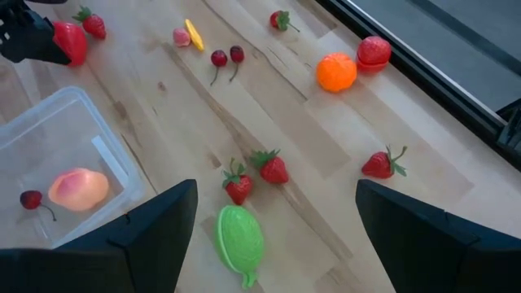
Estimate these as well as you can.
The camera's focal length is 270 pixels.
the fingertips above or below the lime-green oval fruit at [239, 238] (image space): Above.
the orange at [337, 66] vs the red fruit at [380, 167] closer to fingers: The red fruit.
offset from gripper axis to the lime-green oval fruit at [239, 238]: 1.2 inches left, 5.0 inches down.
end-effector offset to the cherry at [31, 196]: 11.7 inches left, 4.7 inches down, 7.4 inches forward.
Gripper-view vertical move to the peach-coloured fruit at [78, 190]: Down.
